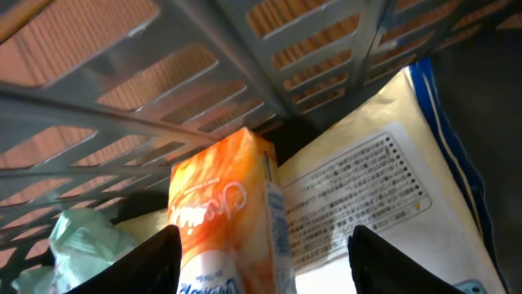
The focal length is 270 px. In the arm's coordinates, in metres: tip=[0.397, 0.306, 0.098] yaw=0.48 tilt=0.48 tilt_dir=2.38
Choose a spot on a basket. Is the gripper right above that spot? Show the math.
Basket: pixel (205, 57)
Spot straight below the gripper: (261, 239)
Error right in the image: about -0.005 m
Error up in the image: about 0.052 m
Image right, in the arm's axes = (cos(yaw), sin(yaw)) = (cos(0.48), sin(0.48)) = (0.887, 0.462)
Image up, in the arm's axes = (-sin(yaw), cos(yaw)) = (-0.462, 0.887)
Move = error right * image right + error up * image up = -0.005 * (0.887, 0.462) + 0.052 * (-0.462, 0.887) = (-0.028, 0.044) m
Target = tip + move = (0.397, 0.306) + (-0.028, 0.044) = (0.369, 0.350) m
Distance to move = sqrt((-0.028)^2 + 0.044^2) = 0.052 m
Lined up (within 0.02 m)? 0.052 >= 0.02, so no
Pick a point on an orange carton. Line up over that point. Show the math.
Orange carton: pixel (216, 205)
Spot straight below the gripper: (261, 239)
Error right in the image: about -0.020 m
Error up in the image: about 0.010 m
Image right, in the arm's axes = (cos(yaw), sin(yaw)) = (cos(0.48), sin(0.48)) = (0.887, 0.462)
Image up, in the arm's axes = (-sin(yaw), cos(yaw)) = (-0.462, 0.887)
Move = error right * image right + error up * image up = -0.020 * (0.887, 0.462) + 0.010 * (-0.462, 0.887) = (-0.022, 0.000) m
Target = tip + move = (0.397, 0.306) + (-0.022, 0.000) = (0.375, 0.306) m
Distance to move = sqrt((-0.022)^2 + 0.000^2) = 0.022 m
Lined up already (within 0.02 m)? 0.022 >= 0.02, so no
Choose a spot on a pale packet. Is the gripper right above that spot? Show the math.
Pale packet: pixel (367, 196)
Spot straight below the gripper: (261, 239)
Error right in the image: about 0.041 m
Error up in the image: about 0.014 m
Image right, in the arm's axes = (cos(yaw), sin(yaw)) = (cos(0.48), sin(0.48)) = (0.887, 0.462)
Image up, in the arm's axes = (-sin(yaw), cos(yaw)) = (-0.462, 0.887)
Move = error right * image right + error up * image up = 0.041 * (0.887, 0.462) + 0.014 * (-0.462, 0.887) = (0.030, 0.031) m
Target = tip + move = (0.397, 0.306) + (0.030, 0.031) = (0.427, 0.337) m
Distance to move = sqrt(0.030^2 + 0.031^2) = 0.043 m
Lined up (within 0.02 m)? 0.043 >= 0.02, so no
